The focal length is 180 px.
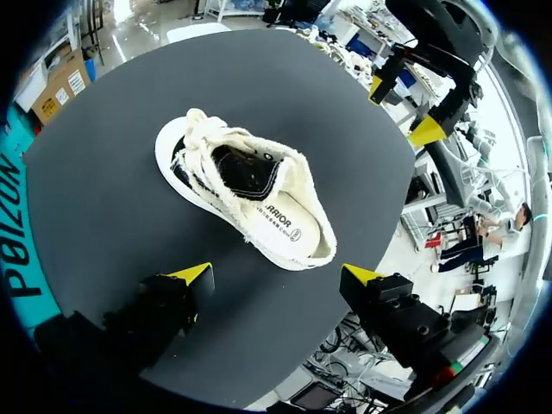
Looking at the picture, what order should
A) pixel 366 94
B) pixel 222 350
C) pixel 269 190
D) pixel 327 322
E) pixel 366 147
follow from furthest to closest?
pixel 366 94 → pixel 366 147 → pixel 327 322 → pixel 222 350 → pixel 269 190

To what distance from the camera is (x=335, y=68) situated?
0.451 m

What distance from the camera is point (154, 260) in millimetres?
174

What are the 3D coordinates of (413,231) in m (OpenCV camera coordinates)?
(1.348, 0.280, 1.432)

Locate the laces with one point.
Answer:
(203, 133)

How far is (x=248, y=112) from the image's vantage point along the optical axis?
0.904 ft

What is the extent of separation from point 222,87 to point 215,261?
0.956 ft

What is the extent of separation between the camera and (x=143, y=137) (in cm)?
20.3

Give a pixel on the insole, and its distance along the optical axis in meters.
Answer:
(285, 228), 0.210 meters

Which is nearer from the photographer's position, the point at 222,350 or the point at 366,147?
the point at 222,350

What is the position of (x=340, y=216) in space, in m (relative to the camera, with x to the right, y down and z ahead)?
(0.100, 0.022, 0.281)

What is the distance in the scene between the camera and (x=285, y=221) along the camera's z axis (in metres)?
0.212

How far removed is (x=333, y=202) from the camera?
0.284 m

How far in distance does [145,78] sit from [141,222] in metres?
0.289

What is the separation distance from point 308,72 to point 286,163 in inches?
15.94

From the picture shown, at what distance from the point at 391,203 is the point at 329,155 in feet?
0.590

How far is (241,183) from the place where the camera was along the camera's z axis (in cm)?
14.7

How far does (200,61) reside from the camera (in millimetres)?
277

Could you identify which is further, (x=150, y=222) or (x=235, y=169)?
(x=150, y=222)
